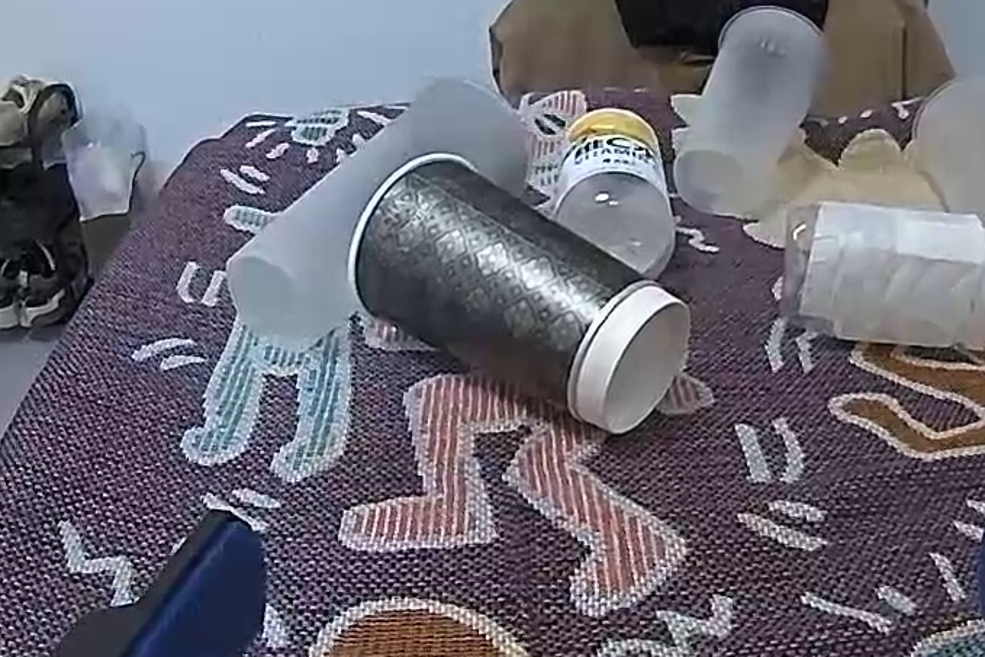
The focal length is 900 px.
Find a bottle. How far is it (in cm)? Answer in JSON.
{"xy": [615, 183], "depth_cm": 46.0}
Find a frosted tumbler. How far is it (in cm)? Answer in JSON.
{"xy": [768, 52], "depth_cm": 59.8}
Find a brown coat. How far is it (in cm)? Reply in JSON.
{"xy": [559, 32], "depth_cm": 115.6}
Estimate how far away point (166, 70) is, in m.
1.698
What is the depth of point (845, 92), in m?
1.008
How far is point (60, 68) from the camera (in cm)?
163.4
